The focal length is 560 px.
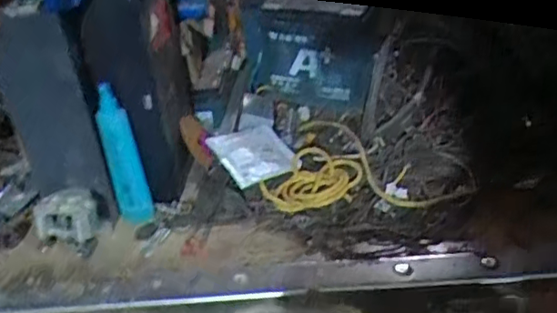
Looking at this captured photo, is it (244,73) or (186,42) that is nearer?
(186,42)

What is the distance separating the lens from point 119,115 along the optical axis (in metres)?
0.740

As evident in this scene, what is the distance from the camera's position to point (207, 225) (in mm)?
762

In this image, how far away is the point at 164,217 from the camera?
79.3 cm

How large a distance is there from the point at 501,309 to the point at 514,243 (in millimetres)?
81

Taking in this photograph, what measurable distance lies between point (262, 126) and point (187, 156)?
123 millimetres

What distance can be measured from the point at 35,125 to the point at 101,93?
9.7 centimetres

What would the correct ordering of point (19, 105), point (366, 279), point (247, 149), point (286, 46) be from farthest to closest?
point (286, 46), point (247, 149), point (19, 105), point (366, 279)

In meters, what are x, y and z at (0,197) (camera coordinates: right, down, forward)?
(-0.417, 0.062, 0.844)

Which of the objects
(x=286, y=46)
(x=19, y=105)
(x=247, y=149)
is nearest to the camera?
(x=19, y=105)

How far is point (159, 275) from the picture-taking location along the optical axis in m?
0.703

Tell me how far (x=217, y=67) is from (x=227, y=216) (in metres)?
0.320

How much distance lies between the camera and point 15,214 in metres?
0.807

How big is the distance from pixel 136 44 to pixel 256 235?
0.289 m

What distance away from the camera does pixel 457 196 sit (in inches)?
28.75

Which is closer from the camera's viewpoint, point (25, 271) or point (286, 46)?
point (25, 271)

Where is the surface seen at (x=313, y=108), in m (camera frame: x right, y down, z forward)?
(0.057, -0.078, 0.915)

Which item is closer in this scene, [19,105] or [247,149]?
[19,105]

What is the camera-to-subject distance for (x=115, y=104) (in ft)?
2.412

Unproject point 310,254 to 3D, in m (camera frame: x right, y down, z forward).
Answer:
(0.039, 0.119, 0.687)

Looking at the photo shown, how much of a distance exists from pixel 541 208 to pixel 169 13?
1.879 ft

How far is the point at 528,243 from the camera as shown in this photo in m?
0.684

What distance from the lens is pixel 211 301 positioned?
2.147 feet
